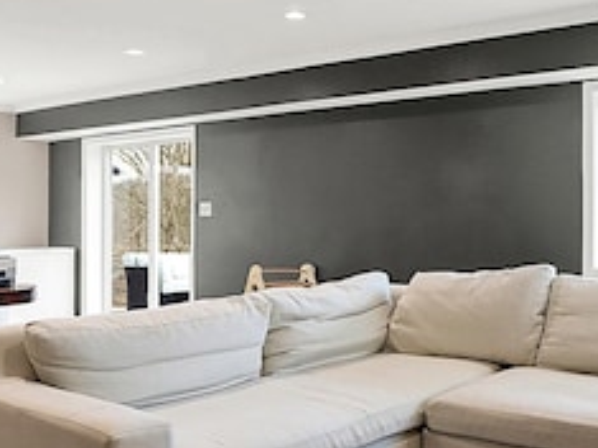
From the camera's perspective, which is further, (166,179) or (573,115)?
(166,179)

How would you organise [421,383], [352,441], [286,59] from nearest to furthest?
[352,441] < [421,383] < [286,59]

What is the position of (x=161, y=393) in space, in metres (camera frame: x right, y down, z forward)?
(-0.49, 0.62, 3.17)

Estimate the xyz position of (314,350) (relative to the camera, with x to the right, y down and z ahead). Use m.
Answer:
(0.08, 0.57, 3.87)

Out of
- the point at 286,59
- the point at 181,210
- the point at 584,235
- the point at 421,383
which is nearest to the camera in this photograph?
the point at 421,383

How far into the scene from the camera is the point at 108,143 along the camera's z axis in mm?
8573

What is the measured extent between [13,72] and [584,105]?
4.38 meters

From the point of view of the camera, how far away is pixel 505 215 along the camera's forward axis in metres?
5.37

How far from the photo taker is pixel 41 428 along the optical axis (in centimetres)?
258

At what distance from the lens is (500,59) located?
5.13 metres

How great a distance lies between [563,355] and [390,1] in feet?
7.00

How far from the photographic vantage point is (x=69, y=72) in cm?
684

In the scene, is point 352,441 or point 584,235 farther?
point 584,235

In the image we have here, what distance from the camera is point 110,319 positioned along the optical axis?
3.15m

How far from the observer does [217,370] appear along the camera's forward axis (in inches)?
133

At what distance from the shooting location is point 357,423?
3081mm

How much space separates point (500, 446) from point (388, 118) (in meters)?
3.27

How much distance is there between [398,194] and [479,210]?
0.69 meters

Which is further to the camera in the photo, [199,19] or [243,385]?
[199,19]

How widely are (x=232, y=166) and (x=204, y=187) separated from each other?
1.31 feet

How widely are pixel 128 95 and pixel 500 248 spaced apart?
150 inches

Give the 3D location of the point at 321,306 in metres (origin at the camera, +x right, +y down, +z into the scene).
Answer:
(0.12, 0.38, 3.96)

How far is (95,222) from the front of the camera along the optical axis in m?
8.78
